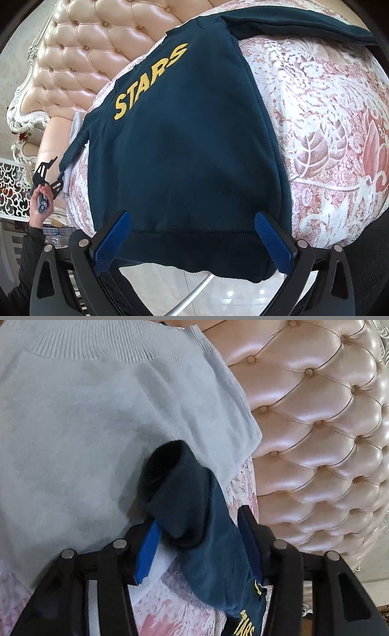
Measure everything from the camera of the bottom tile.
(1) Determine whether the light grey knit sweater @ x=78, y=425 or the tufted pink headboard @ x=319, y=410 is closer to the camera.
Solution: the light grey knit sweater
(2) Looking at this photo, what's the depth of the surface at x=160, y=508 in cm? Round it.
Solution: 11 cm
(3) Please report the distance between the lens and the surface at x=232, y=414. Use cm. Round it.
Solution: 24 cm
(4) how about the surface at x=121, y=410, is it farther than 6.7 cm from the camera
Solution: yes
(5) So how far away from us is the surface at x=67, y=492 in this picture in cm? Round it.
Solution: 8 cm
